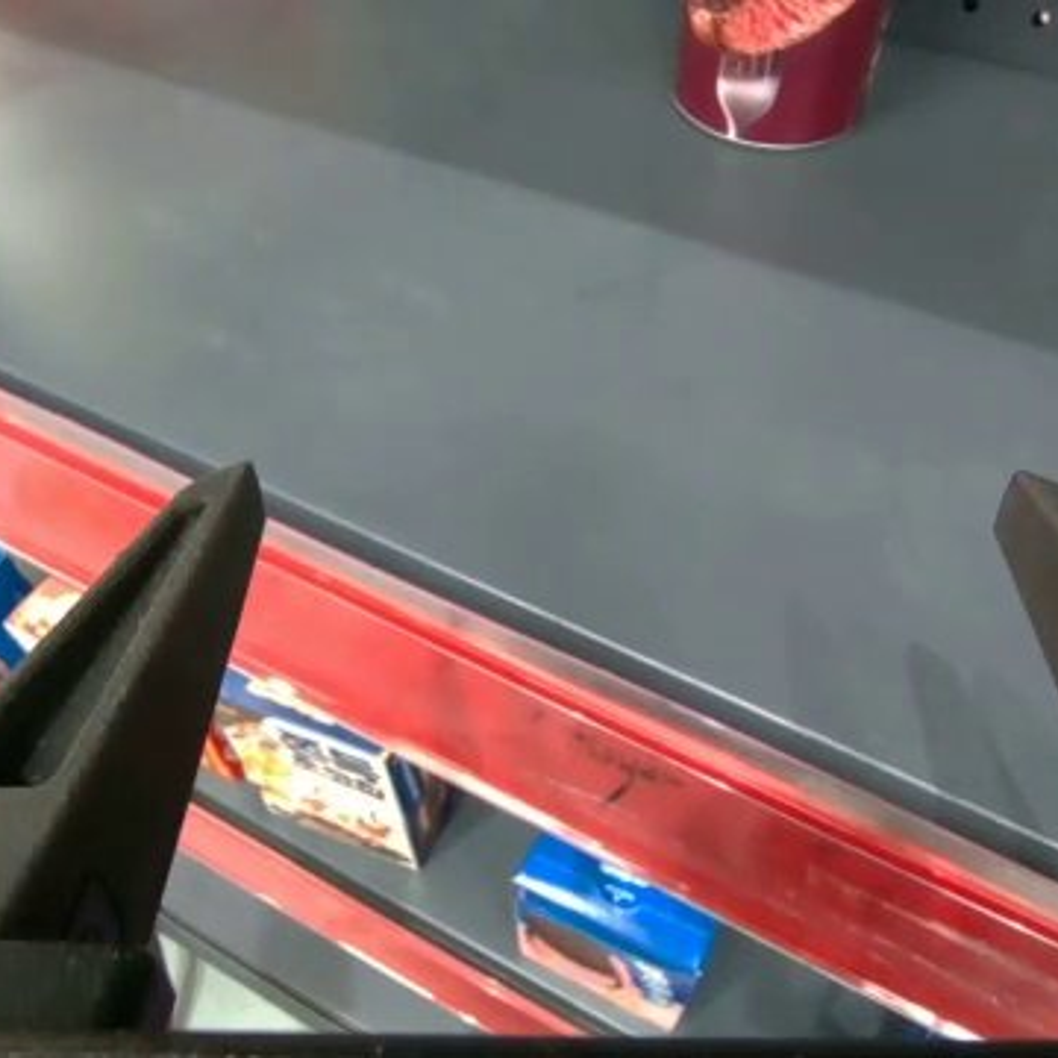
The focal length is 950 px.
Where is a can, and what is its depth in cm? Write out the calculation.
Pixel: (780, 57)
Edge pixels: (677, 74), (871, 74)
Size in pixels = 871 - 677 = 194 px
Physical size ~ 6.9 cm
Distance from the camera = focal length * physical size / size in pixels = 950 * 6.9 / 194 = 33.8 cm
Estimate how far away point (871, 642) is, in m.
0.240
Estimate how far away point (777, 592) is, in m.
0.247
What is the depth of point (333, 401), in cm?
27.5
